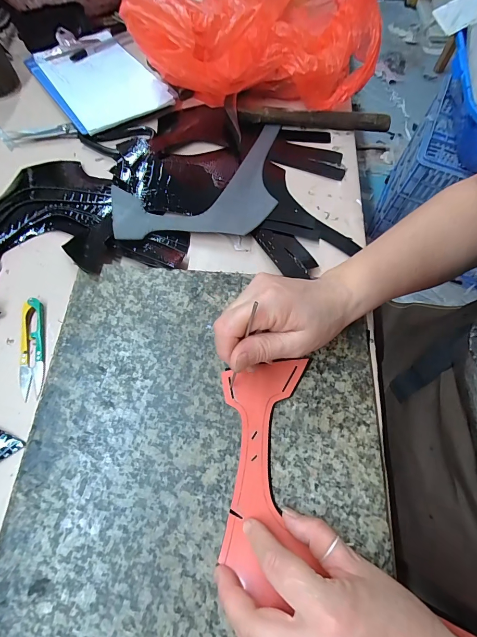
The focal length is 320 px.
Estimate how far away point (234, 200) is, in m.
0.40
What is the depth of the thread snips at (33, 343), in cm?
31.9
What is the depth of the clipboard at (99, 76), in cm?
47.8
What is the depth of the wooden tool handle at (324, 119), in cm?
46.0
